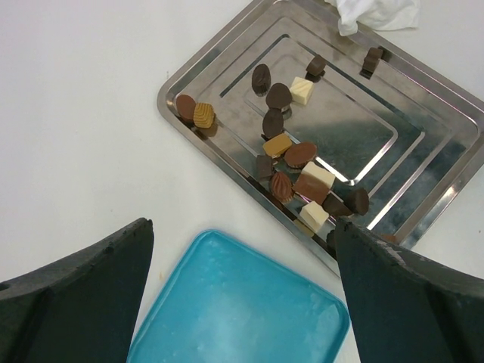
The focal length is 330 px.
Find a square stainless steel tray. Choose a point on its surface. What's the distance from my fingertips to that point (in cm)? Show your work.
Where the fingertips would meet: pixel (242, 223), depth: about 14.9 cm
Square stainless steel tray: pixel (405, 134), depth: about 37.6 cm
Ahead = object depth - fingertip depth = 37.6 - 14.9 = 22.7 cm
Right of the fingertips: about 18.6 cm
Down from the fingertips: about -7.5 cm
Distance = sqrt(ahead^2 + right^2 + down^2) = sqrt(22.7^2 + 18.6^2 + (-7.5)^2) = 30.3 cm
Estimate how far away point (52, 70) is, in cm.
46.4
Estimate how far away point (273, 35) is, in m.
0.435
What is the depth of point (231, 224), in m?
0.372
